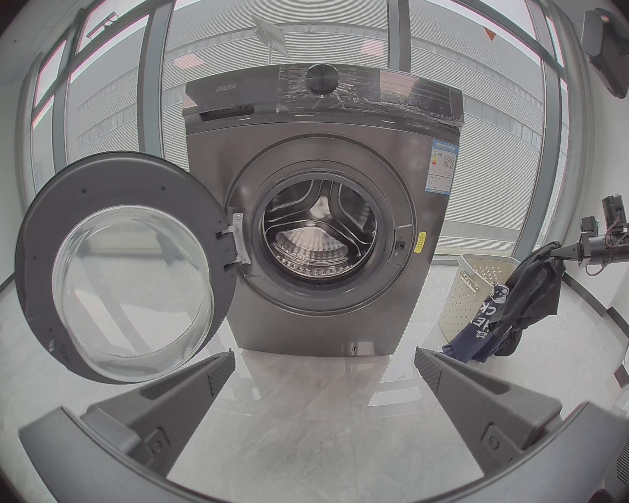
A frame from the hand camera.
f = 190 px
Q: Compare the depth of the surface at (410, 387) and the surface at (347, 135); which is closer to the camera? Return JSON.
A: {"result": "surface at (347, 135)"}
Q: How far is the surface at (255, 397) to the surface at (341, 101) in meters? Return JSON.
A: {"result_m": 0.811}
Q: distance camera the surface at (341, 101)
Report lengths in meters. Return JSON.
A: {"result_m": 0.292}
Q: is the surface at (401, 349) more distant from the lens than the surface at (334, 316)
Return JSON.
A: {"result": true}
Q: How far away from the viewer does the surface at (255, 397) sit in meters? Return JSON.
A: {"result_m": 0.507}
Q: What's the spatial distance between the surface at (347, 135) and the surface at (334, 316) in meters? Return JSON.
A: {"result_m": 0.462}
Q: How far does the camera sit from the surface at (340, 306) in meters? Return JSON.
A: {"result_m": 0.528}
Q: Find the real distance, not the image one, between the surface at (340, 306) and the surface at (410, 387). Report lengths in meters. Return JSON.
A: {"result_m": 0.407}
